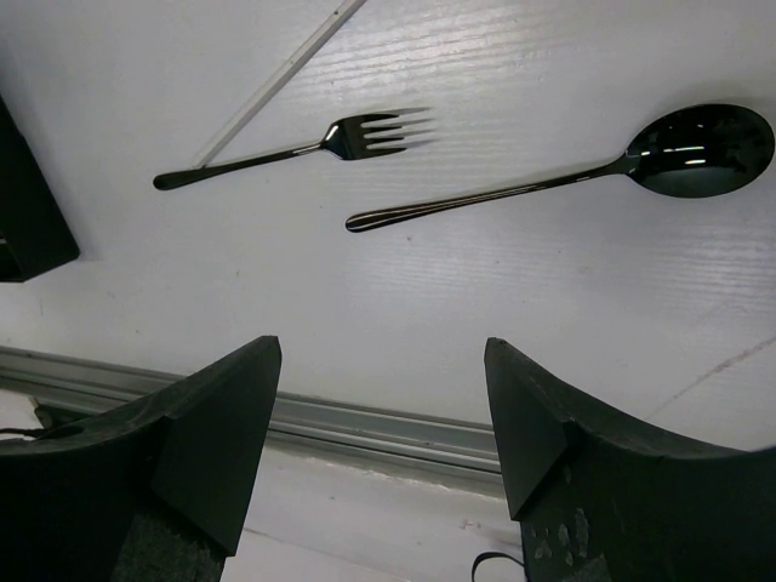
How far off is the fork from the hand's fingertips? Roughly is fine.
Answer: The fork is 16 cm away.
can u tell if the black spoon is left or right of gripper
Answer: Right!
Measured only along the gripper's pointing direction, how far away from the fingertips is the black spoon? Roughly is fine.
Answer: Something like 8 cm.
